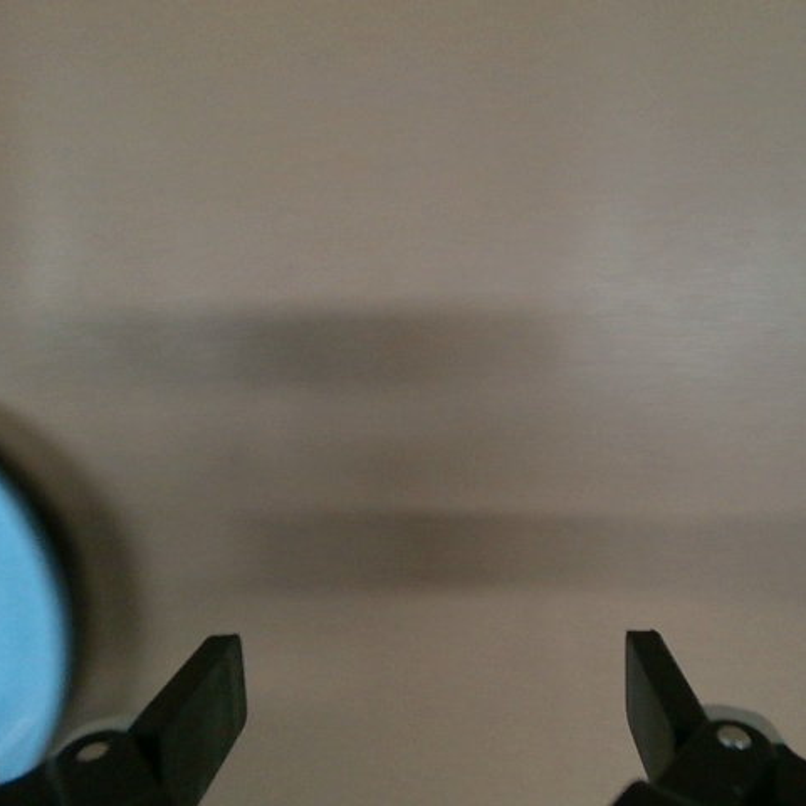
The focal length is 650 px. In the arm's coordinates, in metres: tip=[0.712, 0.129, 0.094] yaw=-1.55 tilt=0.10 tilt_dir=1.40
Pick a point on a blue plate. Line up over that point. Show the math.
Blue plate: pixel (2, 603)
Spot straight below the gripper: (472, 533)
Offset right in the picture ≈ -0.197 m
Offset up in the picture ≈ -0.031 m
Picture right, in the arm's axes = (cos(yaw), sin(yaw)) = (cos(-1.55), sin(-1.55)) = (0.021, -1.000)
Picture up, in the arm's axes = (-sin(yaw), cos(yaw)) = (1.000, 0.021)
Move = offset right * picture right + offset up * picture up = -0.197 * (0.021, -1.000) + (-0.031) * (1.000, 0.021) = (-0.035, 0.196) m
Goal = tip + move = (0.712, 0.129) + (-0.035, 0.196) = (0.677, 0.325) m
Length of the move = sqrt((-0.035)^2 + 0.196^2) = 0.199 m
Lined up already (within 0.02 m)? 0.199 >= 0.02, so no
